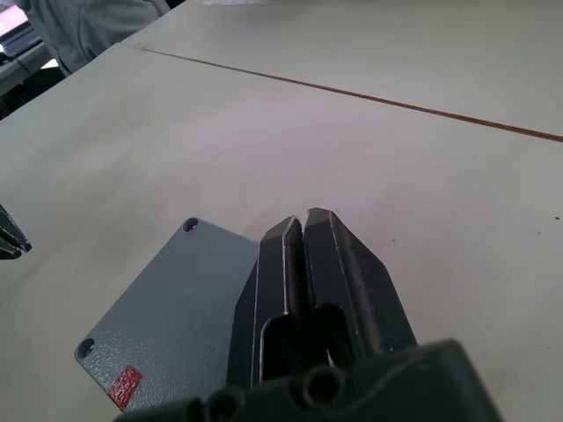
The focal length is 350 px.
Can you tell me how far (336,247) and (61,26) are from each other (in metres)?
1.026

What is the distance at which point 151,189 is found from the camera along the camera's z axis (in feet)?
0.884

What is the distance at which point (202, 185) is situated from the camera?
0.245 m

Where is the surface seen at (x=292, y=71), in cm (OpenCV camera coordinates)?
(1.0, -13.0, 32.7)

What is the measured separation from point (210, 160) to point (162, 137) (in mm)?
88

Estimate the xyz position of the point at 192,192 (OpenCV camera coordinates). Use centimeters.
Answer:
(-6.4, -1.1, 24.4)

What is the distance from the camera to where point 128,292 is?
12.8cm

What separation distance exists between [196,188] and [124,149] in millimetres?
134

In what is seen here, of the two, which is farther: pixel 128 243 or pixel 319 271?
pixel 128 243

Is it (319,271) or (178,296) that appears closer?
(319,271)

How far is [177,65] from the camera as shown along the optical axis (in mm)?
433

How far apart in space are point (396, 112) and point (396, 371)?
232 mm

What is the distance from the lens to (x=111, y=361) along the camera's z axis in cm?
10.8

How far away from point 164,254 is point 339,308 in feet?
0.306

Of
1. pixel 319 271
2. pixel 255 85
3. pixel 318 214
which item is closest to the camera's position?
pixel 319 271

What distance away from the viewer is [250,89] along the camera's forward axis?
1.048 ft

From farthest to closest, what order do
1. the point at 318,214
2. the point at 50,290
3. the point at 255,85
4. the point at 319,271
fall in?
the point at 255,85 > the point at 50,290 > the point at 318,214 > the point at 319,271

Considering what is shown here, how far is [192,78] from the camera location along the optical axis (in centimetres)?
38.7

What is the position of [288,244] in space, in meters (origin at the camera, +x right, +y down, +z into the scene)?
(0.002, 0.010, 0.090)

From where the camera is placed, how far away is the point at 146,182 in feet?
0.916

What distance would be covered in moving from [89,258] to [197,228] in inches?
6.00

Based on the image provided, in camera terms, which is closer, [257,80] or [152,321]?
[152,321]

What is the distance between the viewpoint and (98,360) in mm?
109
